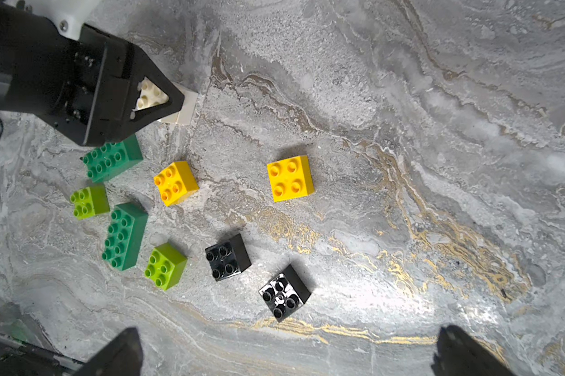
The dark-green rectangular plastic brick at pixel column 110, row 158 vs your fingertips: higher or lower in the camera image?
higher

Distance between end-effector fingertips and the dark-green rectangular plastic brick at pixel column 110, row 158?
0.312m

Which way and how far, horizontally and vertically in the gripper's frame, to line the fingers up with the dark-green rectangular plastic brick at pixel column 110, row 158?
left by 0.201m and down by 0.046m

